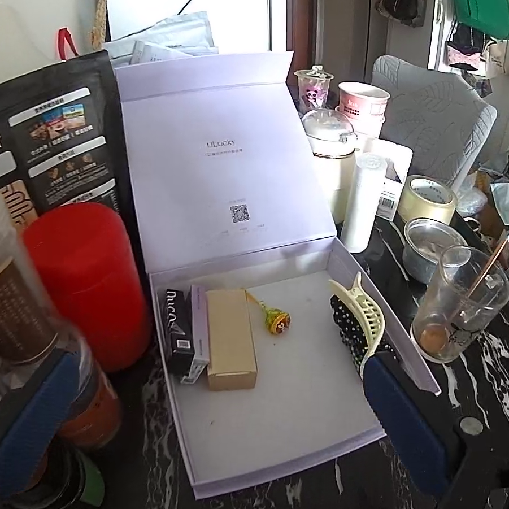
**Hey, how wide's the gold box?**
0.041 metres

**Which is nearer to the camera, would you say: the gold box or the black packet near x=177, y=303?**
the gold box

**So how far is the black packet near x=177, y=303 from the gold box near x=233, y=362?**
0.090 metres

